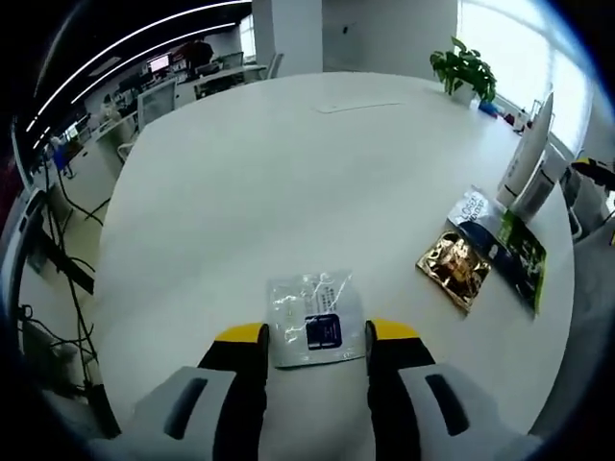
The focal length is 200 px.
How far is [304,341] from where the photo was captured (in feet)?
0.38

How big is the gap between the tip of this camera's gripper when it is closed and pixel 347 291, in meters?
0.03

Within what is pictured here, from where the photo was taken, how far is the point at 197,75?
1803 millimetres

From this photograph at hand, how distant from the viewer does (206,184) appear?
22.0 centimetres

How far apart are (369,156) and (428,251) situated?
0.15 metres

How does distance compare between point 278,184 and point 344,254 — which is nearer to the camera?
point 344,254

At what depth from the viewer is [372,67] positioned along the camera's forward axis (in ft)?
7.06

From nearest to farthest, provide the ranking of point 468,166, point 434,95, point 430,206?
1. point 430,206
2. point 468,166
3. point 434,95

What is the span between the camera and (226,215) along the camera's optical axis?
0.19 meters

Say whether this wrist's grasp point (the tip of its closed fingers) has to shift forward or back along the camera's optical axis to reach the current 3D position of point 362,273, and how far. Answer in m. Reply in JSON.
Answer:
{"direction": "forward", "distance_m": 0.021}

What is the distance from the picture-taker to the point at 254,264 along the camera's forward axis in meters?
0.15

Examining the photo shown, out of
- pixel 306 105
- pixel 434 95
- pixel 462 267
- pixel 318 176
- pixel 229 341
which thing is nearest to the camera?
pixel 229 341

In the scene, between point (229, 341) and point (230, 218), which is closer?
point (229, 341)

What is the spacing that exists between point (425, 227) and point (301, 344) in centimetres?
14.6

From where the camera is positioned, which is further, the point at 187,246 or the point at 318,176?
the point at 318,176

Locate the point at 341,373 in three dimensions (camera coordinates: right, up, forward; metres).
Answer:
(0.018, -0.087, 0.102)

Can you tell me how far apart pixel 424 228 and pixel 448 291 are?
0.07m

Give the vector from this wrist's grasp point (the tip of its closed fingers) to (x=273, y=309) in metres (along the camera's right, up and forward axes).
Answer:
(-0.024, -0.003, 0.005)

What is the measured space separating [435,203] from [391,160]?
8.4cm

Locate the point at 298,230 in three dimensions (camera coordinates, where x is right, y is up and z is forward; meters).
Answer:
(-0.011, 0.001, 0.172)

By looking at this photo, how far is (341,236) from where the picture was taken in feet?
0.55

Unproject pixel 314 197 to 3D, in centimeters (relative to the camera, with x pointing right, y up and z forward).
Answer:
(0.3, 3.3, 19.7)

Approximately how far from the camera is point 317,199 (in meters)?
0.20

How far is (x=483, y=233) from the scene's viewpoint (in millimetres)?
157

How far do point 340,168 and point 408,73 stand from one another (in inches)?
110.52

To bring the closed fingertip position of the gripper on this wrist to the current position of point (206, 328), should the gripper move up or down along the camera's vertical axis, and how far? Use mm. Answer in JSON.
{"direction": "down", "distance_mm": 19}

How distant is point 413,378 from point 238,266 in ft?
0.46
